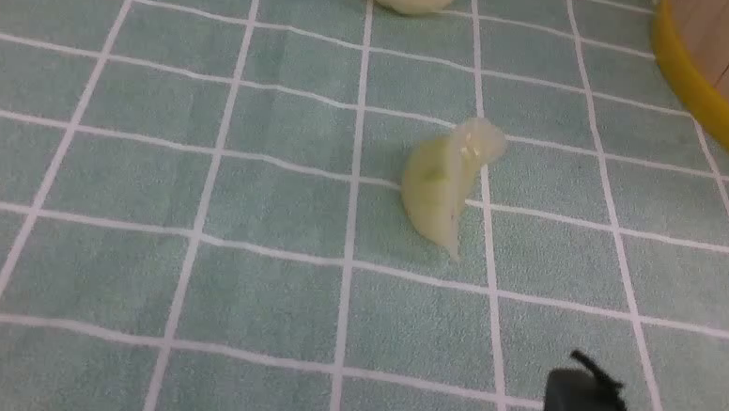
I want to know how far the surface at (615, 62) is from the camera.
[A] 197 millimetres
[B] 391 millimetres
B
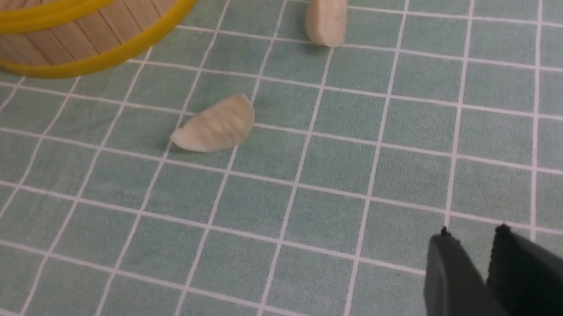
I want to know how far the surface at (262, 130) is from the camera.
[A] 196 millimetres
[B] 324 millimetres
B
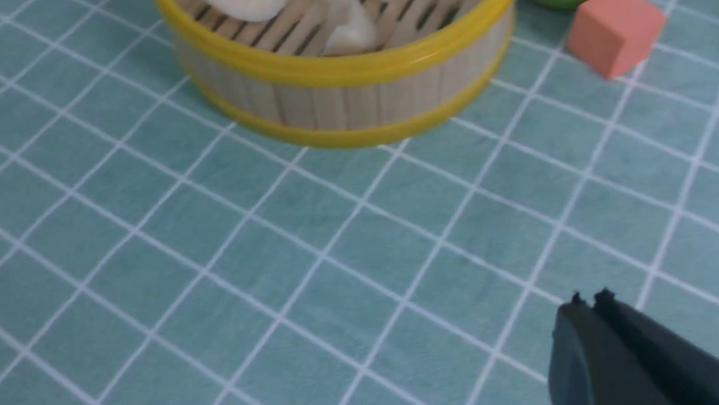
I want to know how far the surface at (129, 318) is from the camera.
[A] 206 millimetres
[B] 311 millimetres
B
